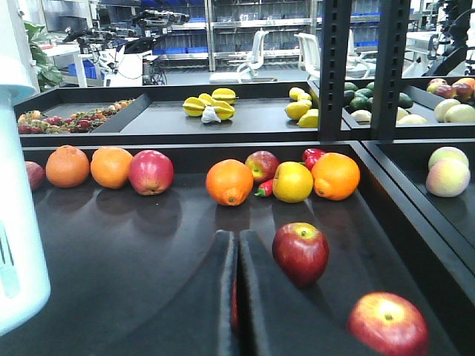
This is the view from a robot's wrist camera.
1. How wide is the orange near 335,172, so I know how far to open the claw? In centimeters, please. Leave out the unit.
8.7
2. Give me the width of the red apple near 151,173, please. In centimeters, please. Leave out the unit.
9.2
